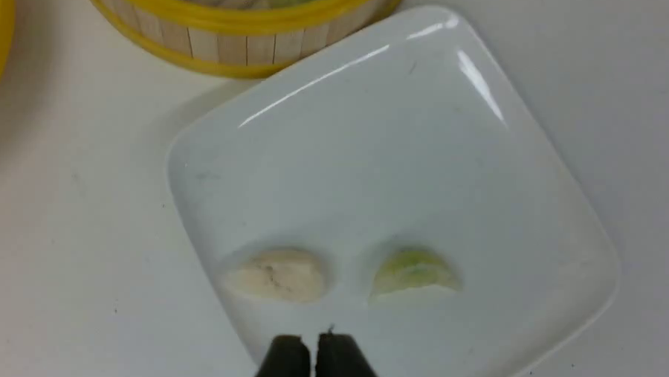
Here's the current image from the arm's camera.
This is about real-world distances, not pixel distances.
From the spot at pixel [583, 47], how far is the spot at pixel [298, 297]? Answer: About 27.2 cm.
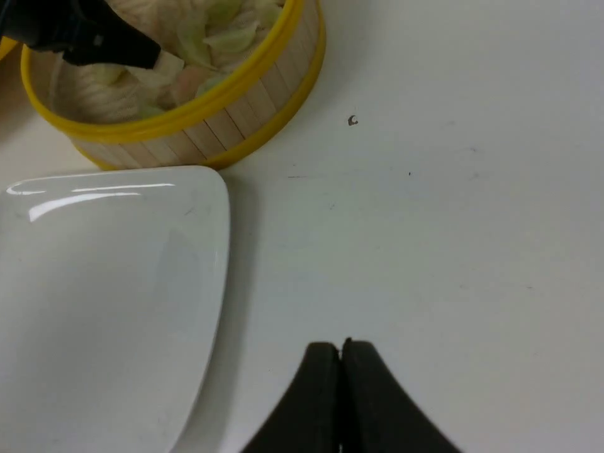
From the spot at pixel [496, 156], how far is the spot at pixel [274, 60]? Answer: About 17.7 cm.
